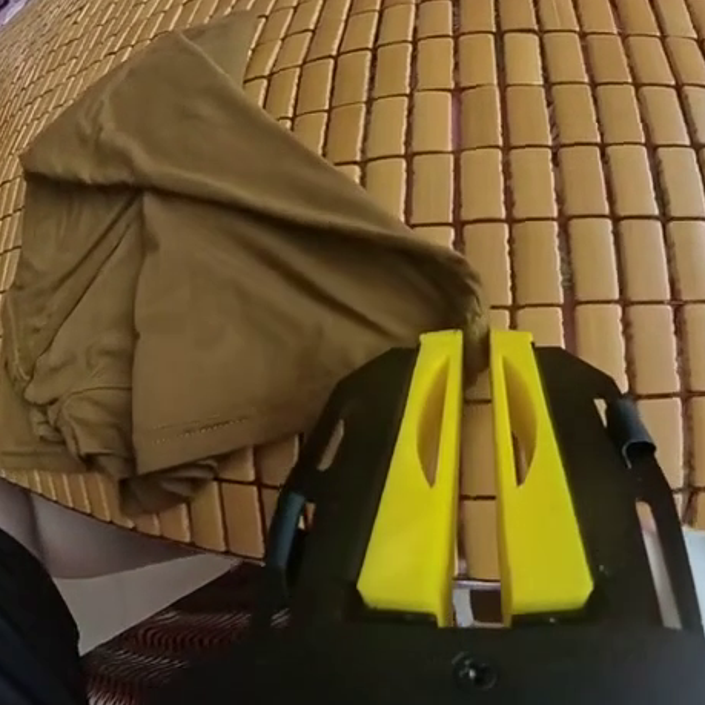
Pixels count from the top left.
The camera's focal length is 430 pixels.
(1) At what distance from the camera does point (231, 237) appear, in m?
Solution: ~0.181 metres
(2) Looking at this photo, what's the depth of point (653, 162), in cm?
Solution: ~12.7 centimetres
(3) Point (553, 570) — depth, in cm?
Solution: ~5.6 centimetres
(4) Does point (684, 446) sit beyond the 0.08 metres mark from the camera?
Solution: yes
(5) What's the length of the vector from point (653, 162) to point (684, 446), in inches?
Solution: ~4.3 inches
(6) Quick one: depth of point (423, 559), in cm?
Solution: ~6.4 centimetres
